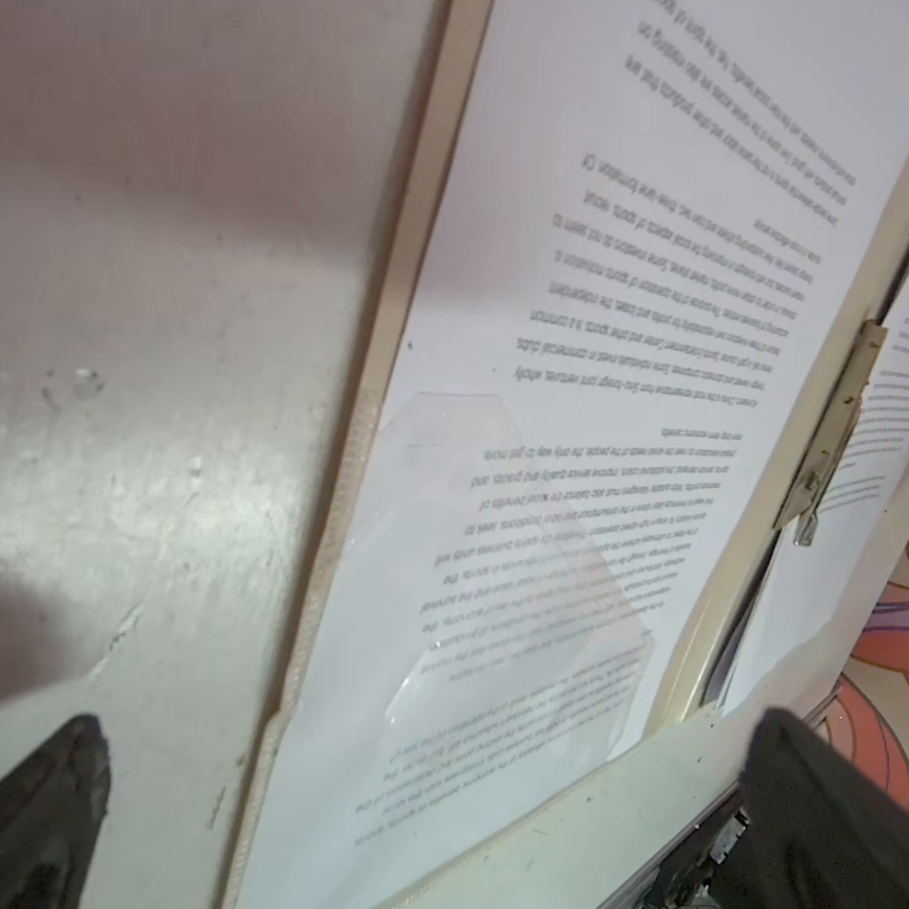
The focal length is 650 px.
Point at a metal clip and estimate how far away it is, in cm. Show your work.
Position in the image: (847, 396)
Opposite edges: (798, 519), (872, 320)
Apparent size = sqrt((872 - 798)^2 + (519 - 320)^2) = 212 px
True size: about 10.1 cm
Distance = focal length * true size / apparent size = 650 * 10.1 / 212 = 31.0 cm
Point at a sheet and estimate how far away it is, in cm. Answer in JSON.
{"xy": [718, 33], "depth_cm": 14.7}
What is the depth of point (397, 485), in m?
0.133
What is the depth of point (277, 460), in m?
0.113
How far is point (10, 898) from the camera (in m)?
0.080
